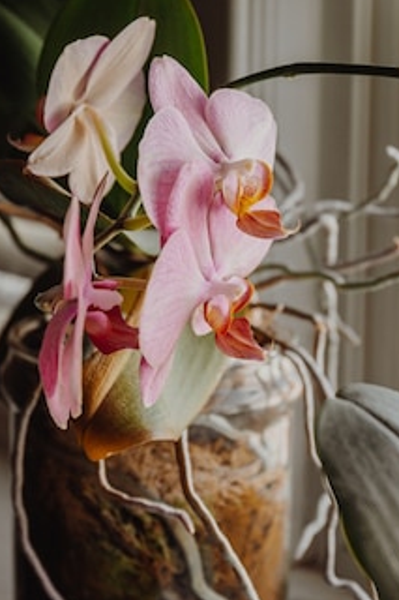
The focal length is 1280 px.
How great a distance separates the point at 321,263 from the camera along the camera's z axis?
783 millimetres

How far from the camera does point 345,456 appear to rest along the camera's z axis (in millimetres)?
478

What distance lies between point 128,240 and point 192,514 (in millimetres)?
150

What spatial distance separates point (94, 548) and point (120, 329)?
0.22m

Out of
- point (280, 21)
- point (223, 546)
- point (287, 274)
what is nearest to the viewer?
point (223, 546)

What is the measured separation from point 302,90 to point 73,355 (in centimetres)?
44

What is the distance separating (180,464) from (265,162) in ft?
0.49

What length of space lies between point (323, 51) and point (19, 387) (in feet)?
1.07

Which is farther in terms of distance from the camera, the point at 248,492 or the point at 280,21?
the point at 280,21

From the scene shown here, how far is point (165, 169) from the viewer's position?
1.50 ft

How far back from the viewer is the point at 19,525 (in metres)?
0.67

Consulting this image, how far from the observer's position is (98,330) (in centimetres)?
50

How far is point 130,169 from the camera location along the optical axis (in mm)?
594

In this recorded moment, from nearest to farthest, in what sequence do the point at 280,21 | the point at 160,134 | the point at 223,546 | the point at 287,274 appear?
the point at 160,134
the point at 223,546
the point at 287,274
the point at 280,21

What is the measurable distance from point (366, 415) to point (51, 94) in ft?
0.58

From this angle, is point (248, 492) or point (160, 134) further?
point (248, 492)

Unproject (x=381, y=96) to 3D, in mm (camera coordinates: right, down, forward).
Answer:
(121, -135, 852)

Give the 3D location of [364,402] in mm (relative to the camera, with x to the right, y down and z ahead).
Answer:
(64, 39, 499)

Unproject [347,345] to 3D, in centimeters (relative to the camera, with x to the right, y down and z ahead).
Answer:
(10, 3, 88)

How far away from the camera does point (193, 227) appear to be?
464mm

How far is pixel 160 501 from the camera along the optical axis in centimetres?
66

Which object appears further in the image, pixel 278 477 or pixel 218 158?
pixel 278 477

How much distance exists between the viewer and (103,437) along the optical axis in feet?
1.68
